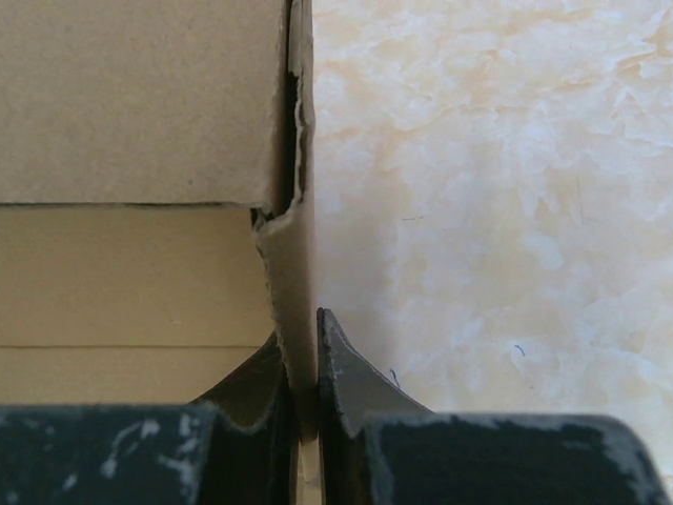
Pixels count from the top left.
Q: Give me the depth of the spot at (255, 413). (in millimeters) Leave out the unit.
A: 69
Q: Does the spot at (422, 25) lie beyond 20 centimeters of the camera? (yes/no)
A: yes
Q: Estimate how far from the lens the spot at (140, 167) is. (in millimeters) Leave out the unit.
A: 64
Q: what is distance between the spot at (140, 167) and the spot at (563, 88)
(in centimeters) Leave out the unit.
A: 28.7
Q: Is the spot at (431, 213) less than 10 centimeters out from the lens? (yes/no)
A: no
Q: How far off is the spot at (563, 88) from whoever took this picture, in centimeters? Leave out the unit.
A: 28.0
